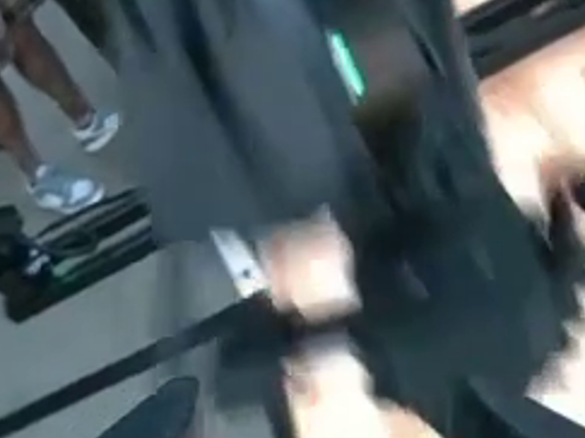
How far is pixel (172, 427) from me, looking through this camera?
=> 0.09 m
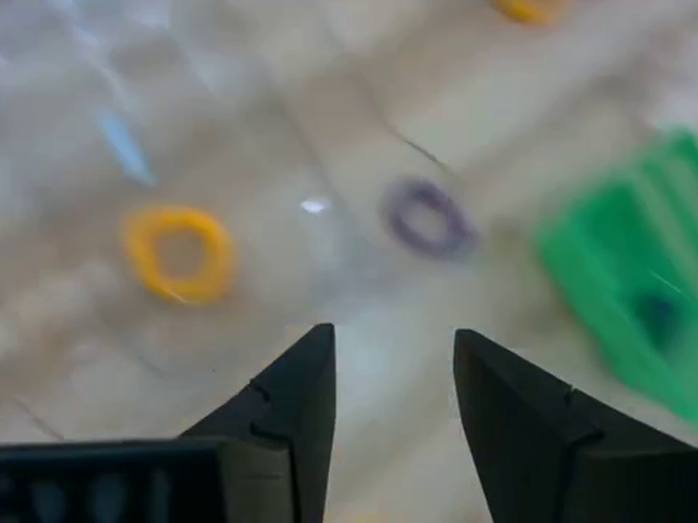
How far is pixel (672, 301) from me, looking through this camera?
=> 0.33 m
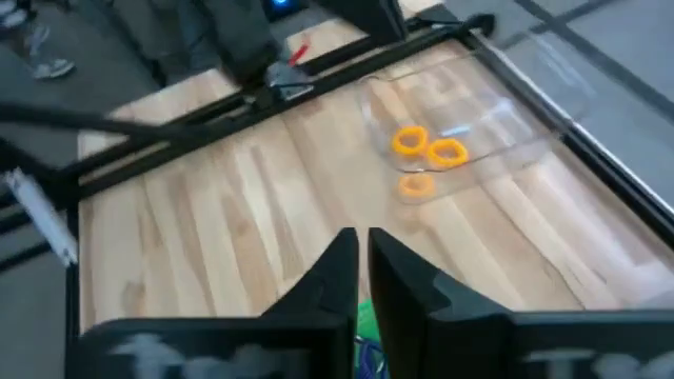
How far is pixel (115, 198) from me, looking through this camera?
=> 0.57 m
